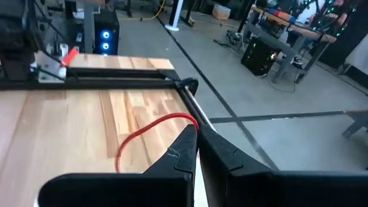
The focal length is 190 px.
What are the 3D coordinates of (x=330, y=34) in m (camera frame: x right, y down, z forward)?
(2.224, -1.049, 2.852)

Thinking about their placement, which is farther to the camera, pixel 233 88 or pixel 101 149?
pixel 233 88

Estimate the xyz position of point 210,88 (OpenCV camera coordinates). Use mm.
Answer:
(336, -191, 2393)

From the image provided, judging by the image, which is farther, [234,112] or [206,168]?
[234,112]

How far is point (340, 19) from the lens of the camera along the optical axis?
2714mm

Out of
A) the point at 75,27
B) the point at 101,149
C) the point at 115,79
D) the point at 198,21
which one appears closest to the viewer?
the point at 101,149

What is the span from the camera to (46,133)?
335 mm

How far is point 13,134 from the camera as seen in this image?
317mm

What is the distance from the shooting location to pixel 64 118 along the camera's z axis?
1.215 feet

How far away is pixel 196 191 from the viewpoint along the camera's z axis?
0.277 meters

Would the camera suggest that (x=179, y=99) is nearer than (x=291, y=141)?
Yes

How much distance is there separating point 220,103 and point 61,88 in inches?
73.70

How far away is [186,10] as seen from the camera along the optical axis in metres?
4.630

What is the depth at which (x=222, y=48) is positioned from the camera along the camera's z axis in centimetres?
377.2

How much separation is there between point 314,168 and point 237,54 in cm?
253.6

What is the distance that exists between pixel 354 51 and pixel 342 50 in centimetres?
19.8

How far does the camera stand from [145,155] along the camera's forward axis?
35.6 centimetres

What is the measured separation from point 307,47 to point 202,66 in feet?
6.773

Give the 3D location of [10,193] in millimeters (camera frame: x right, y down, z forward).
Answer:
(-233, 120, 252)

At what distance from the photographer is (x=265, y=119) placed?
2169 millimetres

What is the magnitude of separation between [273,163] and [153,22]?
3476mm

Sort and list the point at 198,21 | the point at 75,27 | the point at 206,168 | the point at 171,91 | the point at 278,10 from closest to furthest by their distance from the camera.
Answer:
the point at 206,168, the point at 171,91, the point at 75,27, the point at 278,10, the point at 198,21

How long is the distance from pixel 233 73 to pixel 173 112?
2652mm
